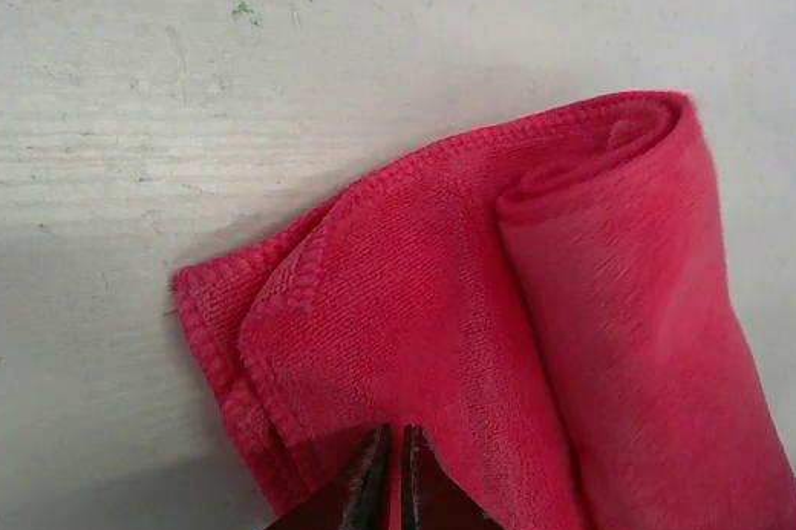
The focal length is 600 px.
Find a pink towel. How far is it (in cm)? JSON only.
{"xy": [512, 291], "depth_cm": 18.0}
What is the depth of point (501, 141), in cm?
17.0
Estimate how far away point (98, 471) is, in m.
0.128
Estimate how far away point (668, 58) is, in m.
0.235
